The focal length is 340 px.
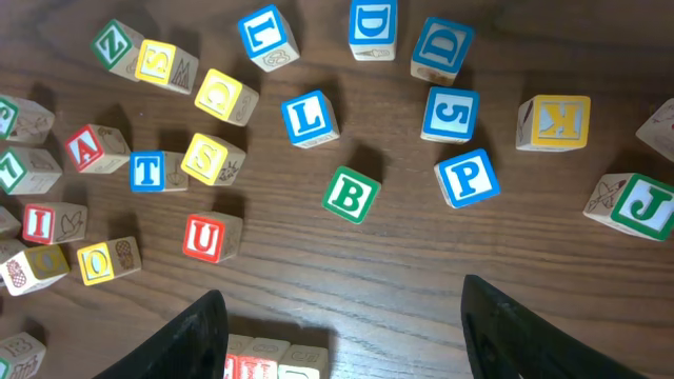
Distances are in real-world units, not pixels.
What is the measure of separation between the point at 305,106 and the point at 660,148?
8.88 inches

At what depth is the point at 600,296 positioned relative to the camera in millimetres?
223

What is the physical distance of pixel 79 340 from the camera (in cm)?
30.9

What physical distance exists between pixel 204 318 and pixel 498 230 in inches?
8.33

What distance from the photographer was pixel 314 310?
0.863 ft

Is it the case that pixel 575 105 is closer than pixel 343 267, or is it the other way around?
pixel 575 105

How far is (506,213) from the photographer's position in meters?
0.23

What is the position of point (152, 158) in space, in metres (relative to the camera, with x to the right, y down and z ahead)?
(-0.137, -0.022, 0.256)

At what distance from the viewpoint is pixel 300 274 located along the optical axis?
0.27 meters

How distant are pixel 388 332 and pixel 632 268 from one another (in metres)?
0.17

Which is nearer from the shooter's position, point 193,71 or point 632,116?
point 632,116

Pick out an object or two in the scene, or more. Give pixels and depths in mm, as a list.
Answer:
- yellow cube (201, 158): 248 mm

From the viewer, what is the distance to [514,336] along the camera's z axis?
0.07 m

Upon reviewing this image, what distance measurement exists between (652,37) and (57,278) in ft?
1.62

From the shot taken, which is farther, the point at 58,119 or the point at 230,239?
the point at 58,119

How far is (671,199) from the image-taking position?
18.8 cm

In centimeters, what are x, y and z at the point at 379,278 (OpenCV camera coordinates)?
(3.4, 6.7, 25.3)

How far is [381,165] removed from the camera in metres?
0.25
